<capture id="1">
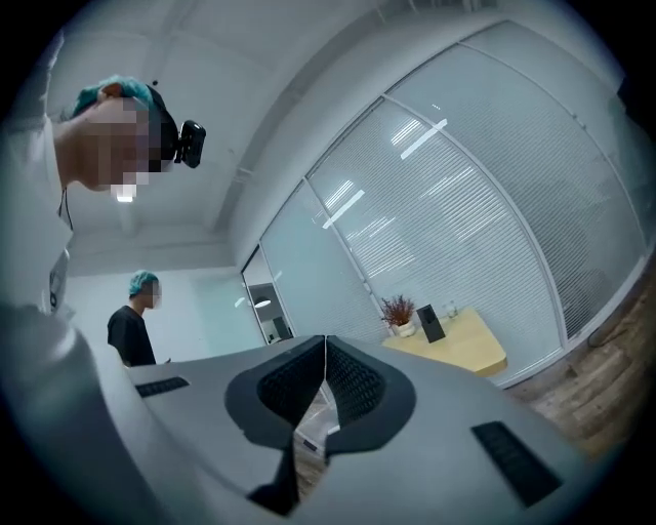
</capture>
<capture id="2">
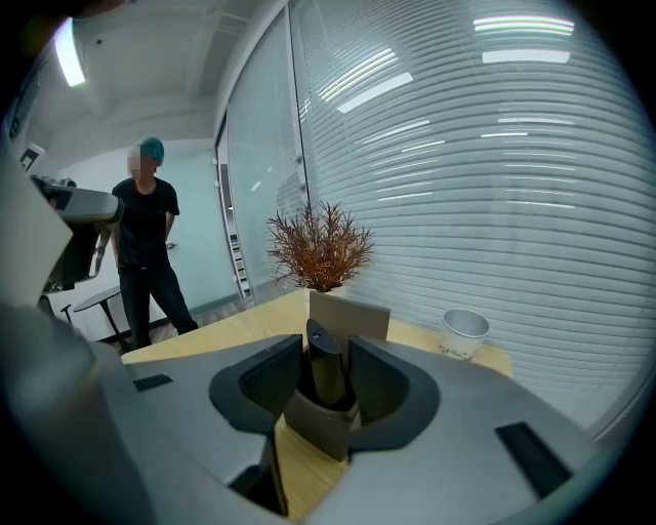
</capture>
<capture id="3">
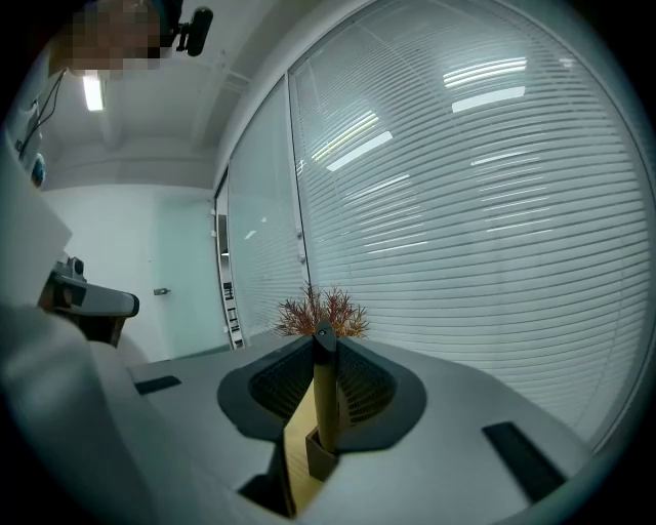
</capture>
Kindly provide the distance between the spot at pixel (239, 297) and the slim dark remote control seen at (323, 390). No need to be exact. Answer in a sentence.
From the spot at pixel (239, 297) to the slim dark remote control seen at (323, 390) it is 1.4m.
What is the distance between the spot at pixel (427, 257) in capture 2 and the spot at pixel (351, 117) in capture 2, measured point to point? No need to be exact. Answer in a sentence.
The direct distance between the spot at pixel (427, 257) in capture 2 and the spot at pixel (351, 117) in capture 2 works out to 0.4m.
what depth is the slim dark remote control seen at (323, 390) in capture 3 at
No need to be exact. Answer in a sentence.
Seen from the camera, the slim dark remote control seen at (323, 390) in capture 3 lies at a depth of 0.1m.
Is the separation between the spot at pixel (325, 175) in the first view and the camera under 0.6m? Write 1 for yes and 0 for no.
0
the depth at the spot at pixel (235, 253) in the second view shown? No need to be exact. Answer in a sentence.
The spot at pixel (235, 253) in the second view shown sits 2.3m from the camera.
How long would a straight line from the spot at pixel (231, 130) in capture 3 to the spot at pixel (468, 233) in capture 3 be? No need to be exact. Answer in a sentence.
Taking depth into account, the spot at pixel (231, 130) in capture 3 and the spot at pixel (468, 233) in capture 3 are 2.5m apart.
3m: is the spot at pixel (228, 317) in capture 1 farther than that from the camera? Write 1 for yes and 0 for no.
0
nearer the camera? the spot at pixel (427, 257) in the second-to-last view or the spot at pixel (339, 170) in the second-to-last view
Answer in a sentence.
When the spot at pixel (427, 257) in the second-to-last view and the spot at pixel (339, 170) in the second-to-last view are compared by distance to the camera, the closer is the spot at pixel (427, 257) in the second-to-last view.
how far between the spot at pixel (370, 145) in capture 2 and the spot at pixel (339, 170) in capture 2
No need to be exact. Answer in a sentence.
The spot at pixel (370, 145) in capture 2 and the spot at pixel (339, 170) in capture 2 are 0.1m apart.
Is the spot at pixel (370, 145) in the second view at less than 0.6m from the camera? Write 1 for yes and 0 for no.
1
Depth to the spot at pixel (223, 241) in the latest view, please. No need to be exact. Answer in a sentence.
The estimated depth of the spot at pixel (223, 241) in the latest view from the camera is 2.1m.
